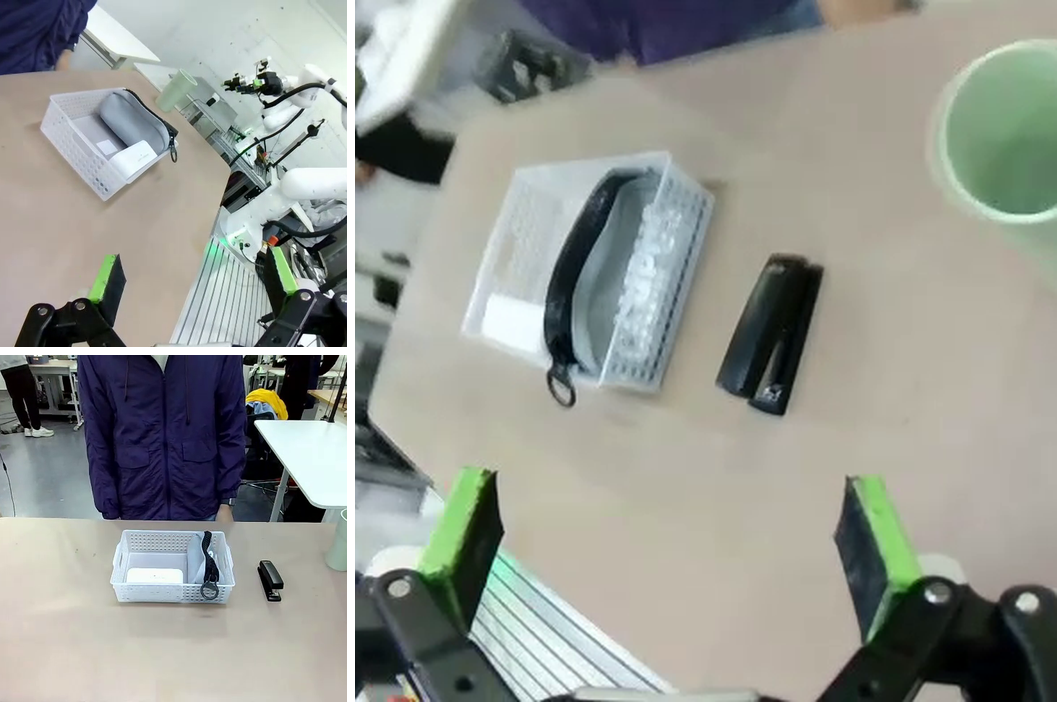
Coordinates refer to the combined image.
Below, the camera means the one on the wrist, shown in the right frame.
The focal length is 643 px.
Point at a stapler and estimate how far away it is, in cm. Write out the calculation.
Position in the image: (769, 334)
Opposite edges: (748, 401), (797, 256)
Apparent size = √((797 - 748)² + (401 - 256)²) = 153 px
True size ≈ 11.2 cm
Depth = focal length × true size / apparent size = 643 × 11.2 / 153 = 47.1 cm
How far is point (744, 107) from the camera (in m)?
0.605
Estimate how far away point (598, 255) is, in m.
0.570
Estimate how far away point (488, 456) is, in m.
0.755
